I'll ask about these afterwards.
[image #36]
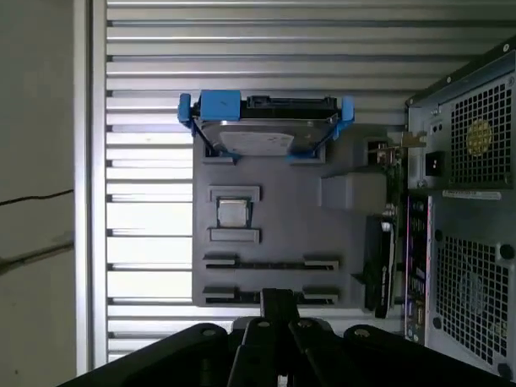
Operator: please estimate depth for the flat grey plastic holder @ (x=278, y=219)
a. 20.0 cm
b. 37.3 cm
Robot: b. 37.3 cm
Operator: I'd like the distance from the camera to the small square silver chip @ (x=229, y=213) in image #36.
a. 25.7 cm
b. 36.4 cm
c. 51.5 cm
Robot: b. 36.4 cm
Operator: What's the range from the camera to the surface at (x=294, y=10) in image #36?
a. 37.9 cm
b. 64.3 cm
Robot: a. 37.9 cm
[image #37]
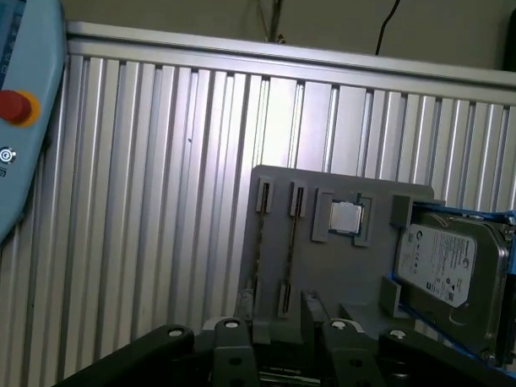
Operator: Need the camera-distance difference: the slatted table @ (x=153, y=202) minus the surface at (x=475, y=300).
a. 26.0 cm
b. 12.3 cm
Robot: b. 12.3 cm
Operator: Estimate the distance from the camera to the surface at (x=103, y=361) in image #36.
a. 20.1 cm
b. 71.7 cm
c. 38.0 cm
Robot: c. 38.0 cm
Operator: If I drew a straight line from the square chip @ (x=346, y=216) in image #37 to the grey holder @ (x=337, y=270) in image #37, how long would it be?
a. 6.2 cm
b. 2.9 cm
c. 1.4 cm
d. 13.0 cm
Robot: a. 6.2 cm
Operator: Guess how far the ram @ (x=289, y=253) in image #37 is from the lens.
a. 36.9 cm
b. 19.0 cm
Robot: a. 36.9 cm
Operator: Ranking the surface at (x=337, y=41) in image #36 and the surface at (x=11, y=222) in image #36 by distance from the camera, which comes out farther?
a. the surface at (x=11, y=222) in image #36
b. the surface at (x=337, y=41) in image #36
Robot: a. the surface at (x=11, y=222) in image #36
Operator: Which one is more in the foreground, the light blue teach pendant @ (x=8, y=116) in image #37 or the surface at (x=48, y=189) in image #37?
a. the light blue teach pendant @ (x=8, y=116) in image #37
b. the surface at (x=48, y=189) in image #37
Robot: a. the light blue teach pendant @ (x=8, y=116) in image #37
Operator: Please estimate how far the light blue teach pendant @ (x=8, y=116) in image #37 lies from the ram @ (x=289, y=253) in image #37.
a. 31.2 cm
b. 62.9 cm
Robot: a. 31.2 cm
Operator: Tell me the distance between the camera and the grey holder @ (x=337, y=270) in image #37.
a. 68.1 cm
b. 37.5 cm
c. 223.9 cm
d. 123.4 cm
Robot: b. 37.5 cm
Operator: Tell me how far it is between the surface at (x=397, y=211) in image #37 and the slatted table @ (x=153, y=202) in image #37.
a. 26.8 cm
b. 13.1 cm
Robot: a. 26.8 cm
